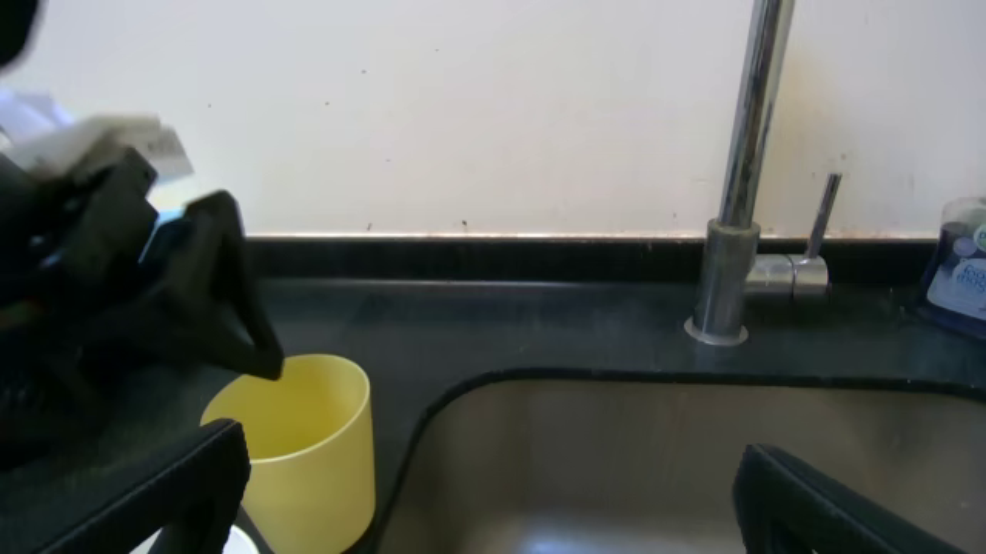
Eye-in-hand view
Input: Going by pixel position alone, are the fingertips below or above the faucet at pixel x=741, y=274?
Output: Below
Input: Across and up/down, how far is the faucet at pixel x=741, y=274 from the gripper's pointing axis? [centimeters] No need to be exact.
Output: 18cm to the right, then 10cm down
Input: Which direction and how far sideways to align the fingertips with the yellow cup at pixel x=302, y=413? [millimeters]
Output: 102mm to the left
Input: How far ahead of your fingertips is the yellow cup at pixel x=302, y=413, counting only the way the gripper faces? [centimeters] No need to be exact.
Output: 13cm
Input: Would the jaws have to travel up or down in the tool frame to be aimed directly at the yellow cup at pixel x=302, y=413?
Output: Down
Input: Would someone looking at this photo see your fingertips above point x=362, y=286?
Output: No
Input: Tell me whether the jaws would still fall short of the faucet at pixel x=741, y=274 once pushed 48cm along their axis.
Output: No
